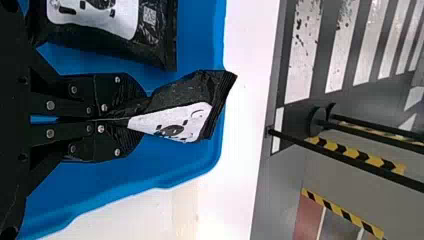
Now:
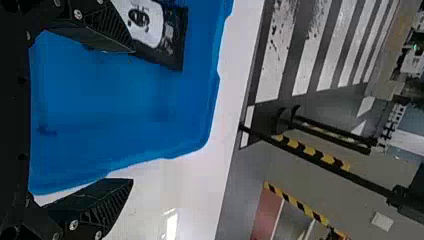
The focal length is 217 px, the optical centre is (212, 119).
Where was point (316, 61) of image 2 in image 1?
[350, 53]
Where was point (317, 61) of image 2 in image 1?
[351, 53]
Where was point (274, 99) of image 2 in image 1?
[305, 98]
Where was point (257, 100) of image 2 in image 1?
[286, 101]
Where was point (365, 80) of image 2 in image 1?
[411, 69]
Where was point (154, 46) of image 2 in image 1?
[128, 35]
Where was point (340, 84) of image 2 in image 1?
[381, 76]
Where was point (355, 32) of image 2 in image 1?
[394, 17]
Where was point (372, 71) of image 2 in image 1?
[418, 58]
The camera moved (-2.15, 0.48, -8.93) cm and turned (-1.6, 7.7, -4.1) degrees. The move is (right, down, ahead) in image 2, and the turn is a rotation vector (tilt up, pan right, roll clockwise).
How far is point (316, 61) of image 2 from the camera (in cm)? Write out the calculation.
Match in image 1: (350, 53)
Lens distortion: small
Without the rotation = (350, 53) rotated by (1.6, -7.7, 4.1) degrees = (317, 60)
Parallax in x = 317 - 316 = 1 px, too small to triangulate
Depth ≈ 264.1 cm
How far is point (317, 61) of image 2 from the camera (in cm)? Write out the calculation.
Match in image 1: (351, 53)
Lens distortion: small
Without the rotation = (351, 53) rotated by (1.6, -7.7, 4.1) degrees = (318, 60)
Parallax in x = 318 - 317 = 1 px, too small to triangulate
Depth ≈ 265.7 cm
